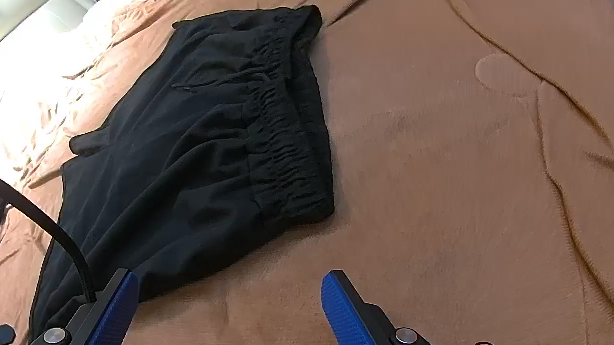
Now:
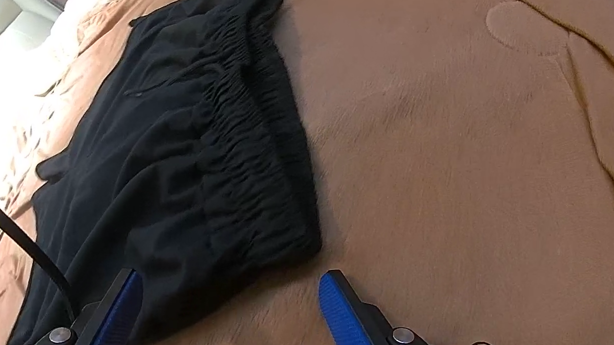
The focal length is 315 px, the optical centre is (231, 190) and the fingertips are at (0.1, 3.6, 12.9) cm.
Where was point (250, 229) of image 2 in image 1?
[285, 192]
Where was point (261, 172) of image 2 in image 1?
[295, 155]
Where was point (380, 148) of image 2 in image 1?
[381, 151]
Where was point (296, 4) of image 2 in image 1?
[330, 35]
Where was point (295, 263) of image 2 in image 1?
[315, 220]
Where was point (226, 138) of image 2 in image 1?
[269, 130]
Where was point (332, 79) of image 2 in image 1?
[351, 99]
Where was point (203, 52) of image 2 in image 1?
[252, 63]
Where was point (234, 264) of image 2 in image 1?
[271, 217]
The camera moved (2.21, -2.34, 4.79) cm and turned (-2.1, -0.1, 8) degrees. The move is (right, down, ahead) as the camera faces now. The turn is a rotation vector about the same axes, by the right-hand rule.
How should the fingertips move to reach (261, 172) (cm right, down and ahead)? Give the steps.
In image 1: (295, 155)
Lens distortion: small
Without the rotation = (295, 155) rotated by (2.1, 0.1, -8) degrees = (290, 135)
Shift in y = 135 - 172 = -37 px
Pixels from centre = 135 - 190 = -55 px
Depth = (focal length × move down - pixels from centre × move ahead) / shift = (315 × (-2.34) - (-55) × 4.79) / (-37) = (-737.1 - (-263.45)) / (-37) = -473.65 / (-37) = 12.8 cm
Right of the camera = (x - centre x) × depth / focal length = (261 - 231) × 12.8 / 315 = 1.2 cm
Down from the camera = (y - centre y) × depth / focal length = (172 - 190) × 12.8 / 315 = -0.7 cm
Offset = (right, down, depth) - fingertips = (1.2, -0.7, 12.8) - (0.1, 3.6, 12.9) = (1.1, -4.3, -0.1) cm
Between the fingers? no
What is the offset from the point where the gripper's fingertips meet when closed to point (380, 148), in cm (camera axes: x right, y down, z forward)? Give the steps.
In image 1: (381, 151)
Lens distortion: too large to triangulate
Depth by eye ≈ 11.8 cm
Right of the camera ≈ 6.1 cm
Down from the camera ≈ -1.7 cm
Offset = (right, down, depth) - fingertips = (6.1, -1.7, 11.8) - (0.1, 3.6, 12.9) = (6.0, -5.3, -1.1) cm
Between the fingers? no
